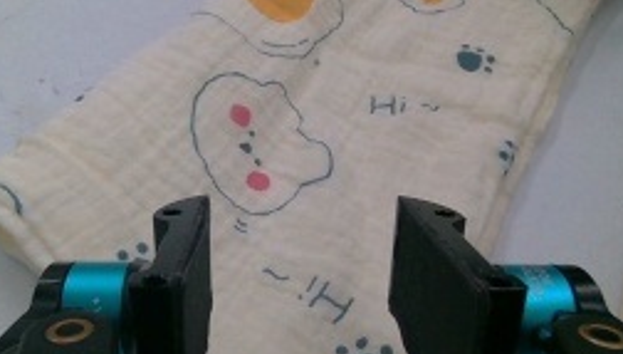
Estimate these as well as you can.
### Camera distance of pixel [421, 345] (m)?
0.093 metres.

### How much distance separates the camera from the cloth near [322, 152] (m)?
0.196 metres.

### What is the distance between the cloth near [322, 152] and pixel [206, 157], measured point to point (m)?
0.043 metres.

